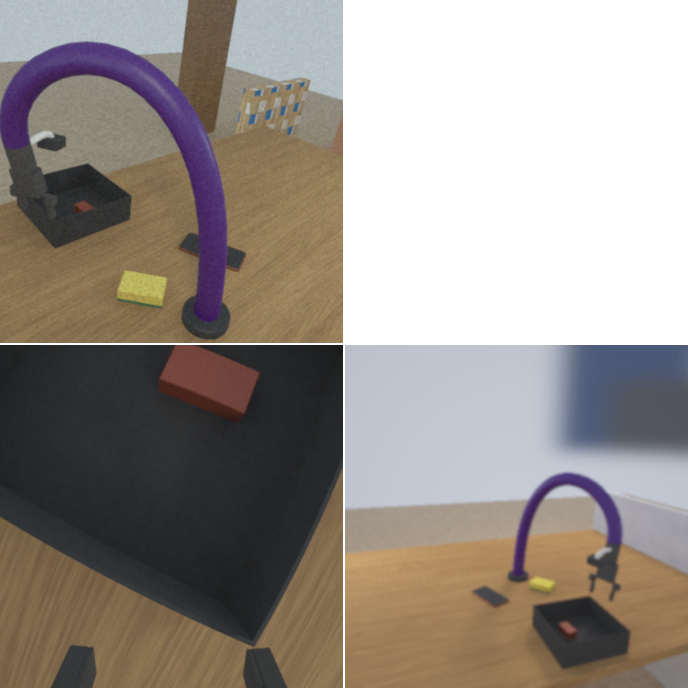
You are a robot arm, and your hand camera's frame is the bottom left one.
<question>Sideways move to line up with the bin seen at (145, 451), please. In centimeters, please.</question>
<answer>1.6 centimeters to the left</answer>
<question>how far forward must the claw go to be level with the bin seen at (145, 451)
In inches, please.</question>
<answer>roughly 3.9 inches</answer>
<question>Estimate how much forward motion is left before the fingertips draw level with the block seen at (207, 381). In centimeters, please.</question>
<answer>roughly 8.8 centimeters</answer>
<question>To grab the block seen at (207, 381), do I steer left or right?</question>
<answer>right</answer>
